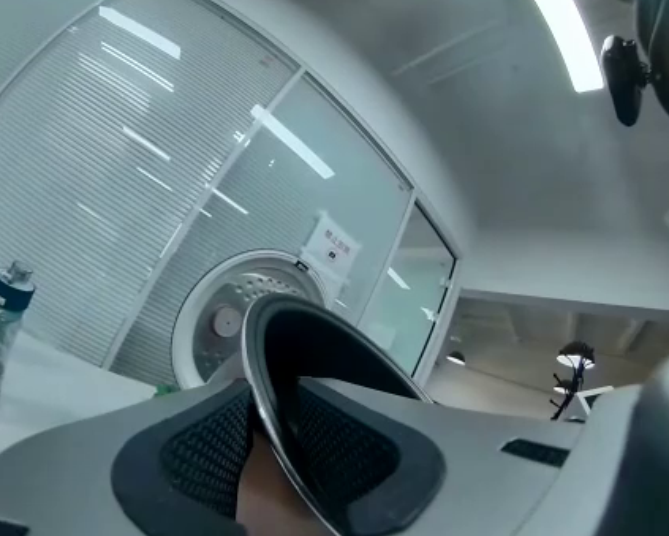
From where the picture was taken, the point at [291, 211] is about 1128 millimetres away.
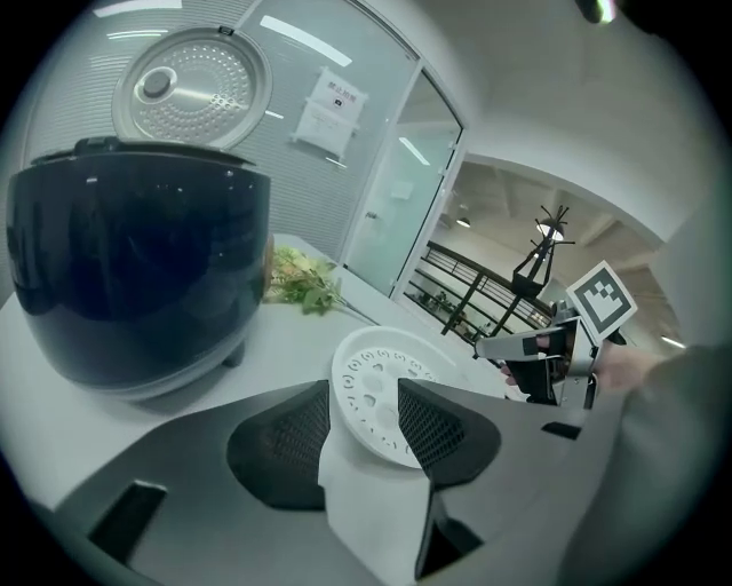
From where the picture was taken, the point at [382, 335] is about 292 millimetres away.
